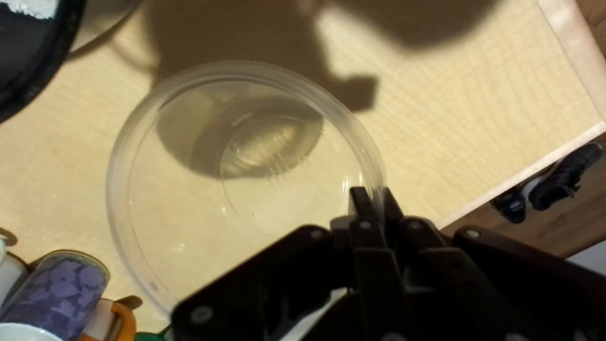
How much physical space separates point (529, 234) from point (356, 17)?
5.905 feet

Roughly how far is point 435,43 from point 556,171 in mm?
1374

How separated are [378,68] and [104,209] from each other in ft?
1.031

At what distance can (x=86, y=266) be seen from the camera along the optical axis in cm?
39.7

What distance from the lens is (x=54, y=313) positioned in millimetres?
346

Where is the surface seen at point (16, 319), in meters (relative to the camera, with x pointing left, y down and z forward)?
(0.276, 0.143, 0.334)

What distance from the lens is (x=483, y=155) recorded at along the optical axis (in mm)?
337

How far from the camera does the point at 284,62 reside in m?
0.283

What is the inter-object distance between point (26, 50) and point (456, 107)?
33.2 centimetres

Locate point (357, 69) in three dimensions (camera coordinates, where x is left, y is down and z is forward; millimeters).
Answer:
(-43, -83, 287)

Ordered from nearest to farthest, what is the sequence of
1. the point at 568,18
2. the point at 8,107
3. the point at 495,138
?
the point at 8,107 → the point at 568,18 → the point at 495,138

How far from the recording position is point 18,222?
1.247ft

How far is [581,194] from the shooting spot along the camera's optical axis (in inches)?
59.76

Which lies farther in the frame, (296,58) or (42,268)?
(42,268)

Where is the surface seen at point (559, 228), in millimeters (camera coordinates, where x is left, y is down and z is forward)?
(-1202, 273, 1650)

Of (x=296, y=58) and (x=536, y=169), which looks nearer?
(x=296, y=58)

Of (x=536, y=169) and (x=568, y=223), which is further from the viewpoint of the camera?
(x=568, y=223)

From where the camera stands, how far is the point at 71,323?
0.358 meters

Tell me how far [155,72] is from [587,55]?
351mm

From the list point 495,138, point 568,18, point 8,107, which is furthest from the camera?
point 495,138

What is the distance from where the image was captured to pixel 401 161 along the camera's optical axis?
0.341 metres

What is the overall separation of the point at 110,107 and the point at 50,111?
5.3 centimetres

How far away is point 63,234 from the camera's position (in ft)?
1.289
